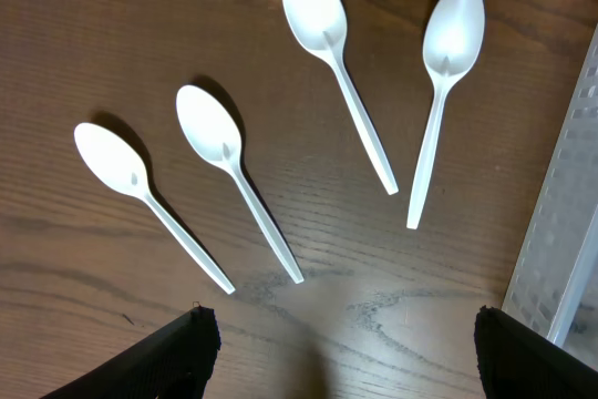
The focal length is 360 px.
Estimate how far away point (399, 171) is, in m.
0.266
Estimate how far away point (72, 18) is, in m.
0.259
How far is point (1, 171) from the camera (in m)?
0.288
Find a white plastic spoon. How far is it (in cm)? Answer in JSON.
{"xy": [113, 161], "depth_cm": 26.9}
